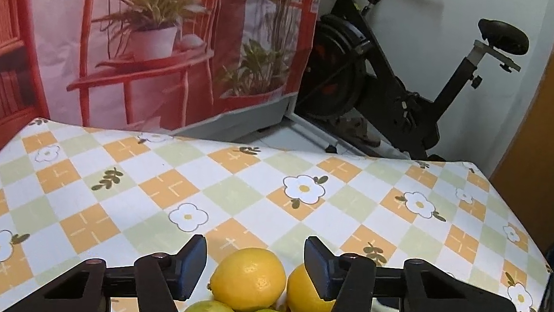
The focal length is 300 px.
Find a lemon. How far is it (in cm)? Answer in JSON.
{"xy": [250, 279], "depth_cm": 22.6}
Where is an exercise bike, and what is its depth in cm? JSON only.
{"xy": [337, 84], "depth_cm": 127.4}
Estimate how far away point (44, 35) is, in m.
0.494
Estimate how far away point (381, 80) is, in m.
1.127
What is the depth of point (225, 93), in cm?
102.8
